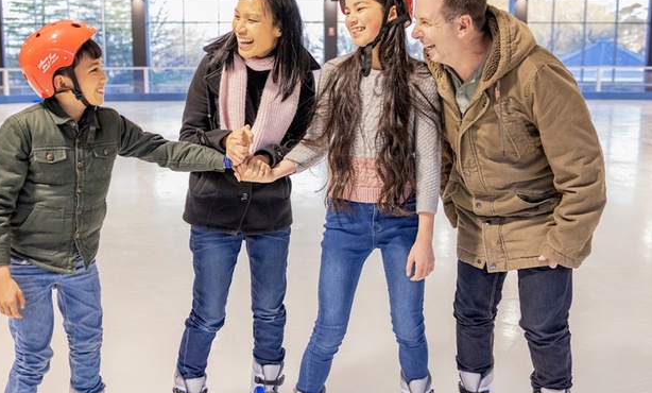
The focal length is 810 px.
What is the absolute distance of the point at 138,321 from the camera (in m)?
3.33

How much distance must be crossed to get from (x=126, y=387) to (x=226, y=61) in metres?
1.21

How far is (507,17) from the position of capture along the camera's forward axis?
190cm

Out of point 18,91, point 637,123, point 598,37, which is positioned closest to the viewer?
point 637,123

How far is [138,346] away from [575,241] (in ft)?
5.87

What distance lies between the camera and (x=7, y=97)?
17449mm

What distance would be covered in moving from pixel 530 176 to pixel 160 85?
1742 centimetres

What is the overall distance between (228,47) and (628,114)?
13.8 meters

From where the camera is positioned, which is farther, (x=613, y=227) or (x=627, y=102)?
(x=627, y=102)

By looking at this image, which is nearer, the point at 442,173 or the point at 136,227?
the point at 442,173

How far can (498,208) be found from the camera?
6.55ft

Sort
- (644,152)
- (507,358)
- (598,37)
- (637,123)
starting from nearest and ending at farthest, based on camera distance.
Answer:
1. (507,358)
2. (644,152)
3. (637,123)
4. (598,37)

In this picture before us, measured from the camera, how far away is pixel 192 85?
2115 millimetres

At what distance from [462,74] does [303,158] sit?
439 mm

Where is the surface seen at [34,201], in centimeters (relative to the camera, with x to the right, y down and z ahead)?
(-69, 1, 189)

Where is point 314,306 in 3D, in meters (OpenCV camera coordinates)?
(-0.05, 0.49, 3.59)

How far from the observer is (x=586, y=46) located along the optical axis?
31.1 metres

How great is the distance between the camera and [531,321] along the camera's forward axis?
2.01 meters

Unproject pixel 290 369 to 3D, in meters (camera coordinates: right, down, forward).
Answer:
(-0.13, 0.61, 2.82)

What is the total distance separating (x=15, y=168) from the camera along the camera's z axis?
1828 millimetres

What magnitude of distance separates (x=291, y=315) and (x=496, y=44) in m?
1.87

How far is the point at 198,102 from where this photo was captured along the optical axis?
2116 mm

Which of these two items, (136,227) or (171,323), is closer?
(171,323)
